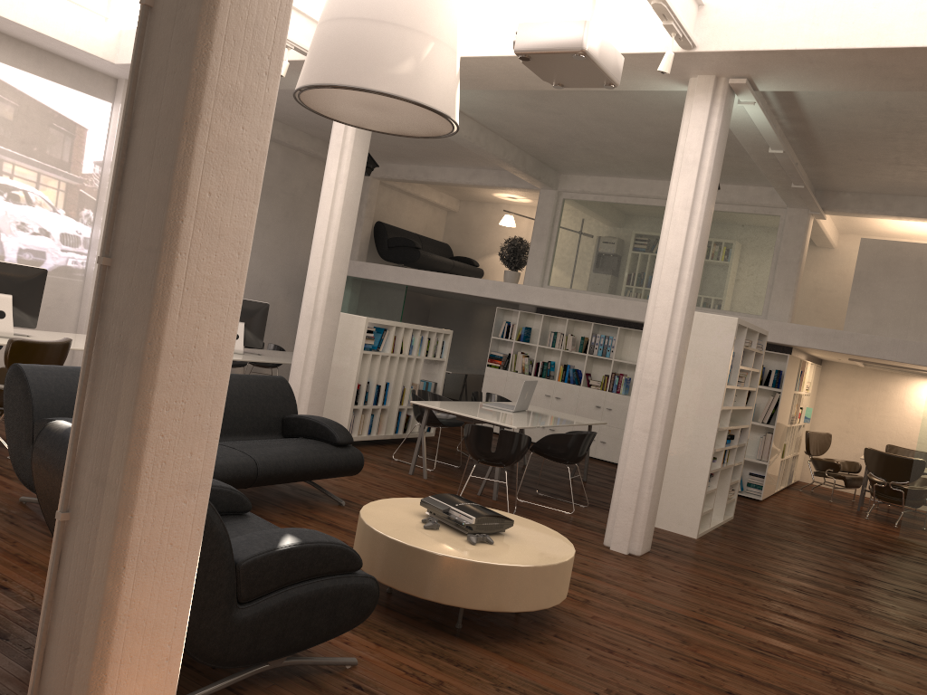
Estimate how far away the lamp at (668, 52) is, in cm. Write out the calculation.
Endpoints: (675, 33), (659, 72)
Physical size ≈ 37.9 cm
Size in the image = sqrt((675 - 659)^2 + (72 - 33)^2) = 42 px
Focal length ≈ 800 px
Depth = focal length * physical size / size in the image = 800 * 37.9 / 42 = 721.9 cm
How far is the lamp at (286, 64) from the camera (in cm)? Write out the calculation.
Endpoints: (288, 47), (283, 77)
Physical size ≈ 36.0 cm
Size in the image = sqrt((288 - 283)^2 + (77 - 47)^2) = 30 px
Depth = focal length * physical size / size in the image = 800 * 36.0 / 30 = 960.0 cm
